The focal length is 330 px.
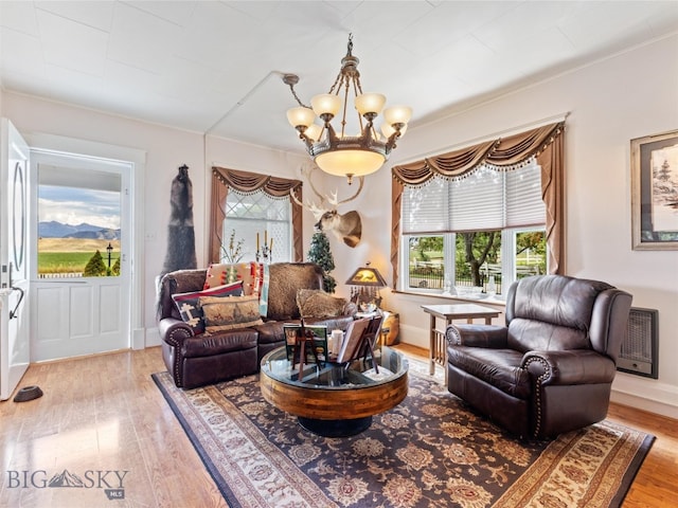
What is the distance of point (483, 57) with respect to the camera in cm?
291

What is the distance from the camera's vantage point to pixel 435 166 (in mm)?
4234

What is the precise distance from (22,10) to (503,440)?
450 centimetres

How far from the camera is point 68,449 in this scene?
211 centimetres

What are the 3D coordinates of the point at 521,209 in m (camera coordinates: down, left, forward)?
(-0.49, -2.00, 3.60)

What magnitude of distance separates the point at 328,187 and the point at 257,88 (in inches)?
107

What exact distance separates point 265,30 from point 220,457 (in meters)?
3.06

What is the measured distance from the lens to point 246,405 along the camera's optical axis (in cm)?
270

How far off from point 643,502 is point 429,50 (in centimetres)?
331

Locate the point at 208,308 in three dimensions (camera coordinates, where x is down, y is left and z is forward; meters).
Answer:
(0.55, 1.31, 3.30)

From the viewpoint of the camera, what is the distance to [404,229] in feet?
15.8

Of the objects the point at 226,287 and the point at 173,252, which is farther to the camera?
the point at 173,252

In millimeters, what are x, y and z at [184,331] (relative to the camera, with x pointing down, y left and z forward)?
(716, 1418, 3025)

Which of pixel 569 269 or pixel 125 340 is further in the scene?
pixel 125 340

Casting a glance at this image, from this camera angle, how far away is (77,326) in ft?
13.1

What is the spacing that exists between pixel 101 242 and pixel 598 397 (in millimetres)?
5294

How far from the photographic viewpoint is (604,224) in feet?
9.66

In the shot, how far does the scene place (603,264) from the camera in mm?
2947

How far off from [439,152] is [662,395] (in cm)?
322

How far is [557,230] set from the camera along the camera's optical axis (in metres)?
3.17

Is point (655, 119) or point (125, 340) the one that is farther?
point (125, 340)

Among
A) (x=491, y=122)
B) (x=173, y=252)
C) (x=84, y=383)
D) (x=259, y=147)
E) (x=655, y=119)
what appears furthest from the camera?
(x=259, y=147)

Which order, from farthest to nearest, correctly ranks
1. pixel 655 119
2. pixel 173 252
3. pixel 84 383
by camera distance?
pixel 173 252 > pixel 84 383 > pixel 655 119
